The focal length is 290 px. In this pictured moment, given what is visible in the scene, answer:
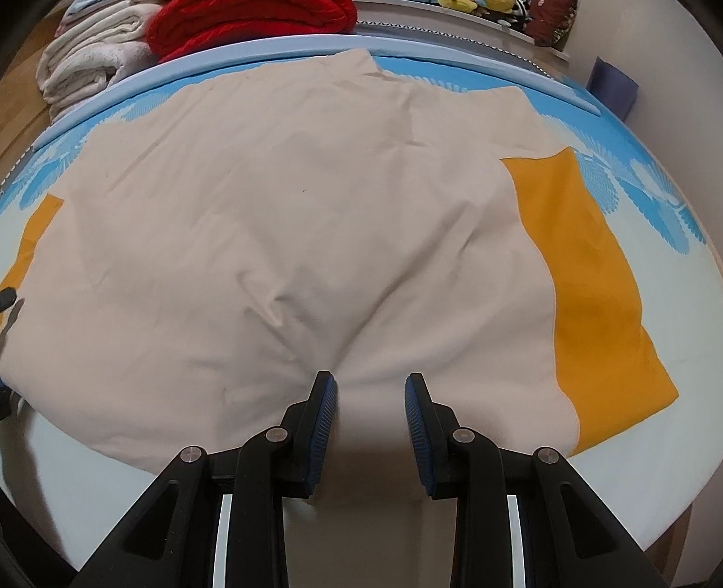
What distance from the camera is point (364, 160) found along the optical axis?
16.8 centimetres

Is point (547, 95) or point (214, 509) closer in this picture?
point (214, 509)

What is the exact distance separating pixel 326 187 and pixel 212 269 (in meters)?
0.078

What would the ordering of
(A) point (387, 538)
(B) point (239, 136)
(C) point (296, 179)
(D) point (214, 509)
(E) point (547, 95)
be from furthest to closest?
(E) point (547, 95), (B) point (239, 136), (C) point (296, 179), (A) point (387, 538), (D) point (214, 509)

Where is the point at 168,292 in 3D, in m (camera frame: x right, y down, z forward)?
(-0.106, -0.002, 0.133)

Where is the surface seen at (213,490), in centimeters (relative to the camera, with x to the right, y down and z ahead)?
(-4.2, 5.4, 5.9)

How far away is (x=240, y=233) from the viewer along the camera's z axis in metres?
0.147

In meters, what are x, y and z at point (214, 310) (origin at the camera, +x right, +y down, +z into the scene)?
(-0.071, 0.007, 0.126)

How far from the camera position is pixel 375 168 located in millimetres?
165

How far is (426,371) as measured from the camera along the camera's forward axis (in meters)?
0.120

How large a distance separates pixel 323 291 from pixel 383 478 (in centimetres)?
8.8

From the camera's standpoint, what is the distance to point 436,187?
0.161m

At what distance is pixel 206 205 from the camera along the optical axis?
160 millimetres

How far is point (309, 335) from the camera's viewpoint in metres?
0.124

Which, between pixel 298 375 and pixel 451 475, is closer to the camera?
pixel 451 475

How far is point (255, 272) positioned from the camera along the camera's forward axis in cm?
13.5

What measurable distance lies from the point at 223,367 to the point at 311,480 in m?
0.072

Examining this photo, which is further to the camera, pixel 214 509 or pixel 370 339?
pixel 370 339

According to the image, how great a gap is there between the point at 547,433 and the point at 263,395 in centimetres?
13.8

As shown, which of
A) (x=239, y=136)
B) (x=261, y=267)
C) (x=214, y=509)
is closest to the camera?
(x=214, y=509)

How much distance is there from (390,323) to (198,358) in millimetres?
92

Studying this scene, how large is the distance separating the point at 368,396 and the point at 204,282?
9.8 centimetres

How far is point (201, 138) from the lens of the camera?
0.189 m
